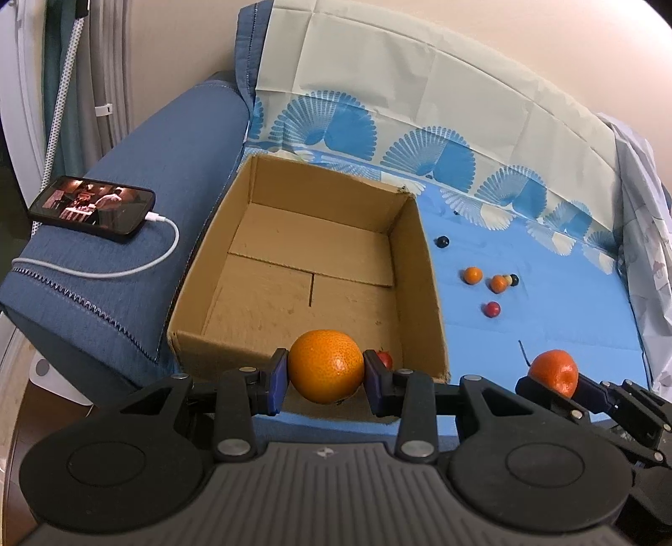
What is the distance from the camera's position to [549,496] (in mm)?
37

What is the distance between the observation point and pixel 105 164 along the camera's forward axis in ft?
1.078

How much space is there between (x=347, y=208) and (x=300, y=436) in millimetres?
373

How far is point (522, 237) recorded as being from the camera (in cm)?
75.2

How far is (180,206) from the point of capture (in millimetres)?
357

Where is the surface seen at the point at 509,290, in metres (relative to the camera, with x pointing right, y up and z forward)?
(0.397, -0.020, 0.600)

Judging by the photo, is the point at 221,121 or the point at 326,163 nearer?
the point at 221,121

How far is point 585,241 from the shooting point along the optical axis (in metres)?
0.876

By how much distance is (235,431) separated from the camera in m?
0.065

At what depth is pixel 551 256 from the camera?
737 mm

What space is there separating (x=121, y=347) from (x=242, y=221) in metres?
0.313

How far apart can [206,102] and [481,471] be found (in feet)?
2.270

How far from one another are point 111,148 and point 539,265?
121.9cm

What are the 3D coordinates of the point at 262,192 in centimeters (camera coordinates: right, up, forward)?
(-11.4, 15.4, 52.0)

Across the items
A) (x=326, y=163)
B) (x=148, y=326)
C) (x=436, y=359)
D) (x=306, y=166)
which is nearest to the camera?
(x=148, y=326)

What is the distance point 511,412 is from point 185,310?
0.295 metres

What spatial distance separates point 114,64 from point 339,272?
904 mm

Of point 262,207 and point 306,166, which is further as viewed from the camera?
point 262,207

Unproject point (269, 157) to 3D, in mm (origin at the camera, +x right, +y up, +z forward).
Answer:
(-96, 200, 474)

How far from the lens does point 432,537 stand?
0.115ft

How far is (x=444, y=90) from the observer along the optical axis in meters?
0.629

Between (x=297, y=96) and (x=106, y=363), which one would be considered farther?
(x=297, y=96)

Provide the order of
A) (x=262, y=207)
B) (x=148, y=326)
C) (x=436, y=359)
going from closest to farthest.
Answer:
(x=148, y=326) → (x=436, y=359) → (x=262, y=207)
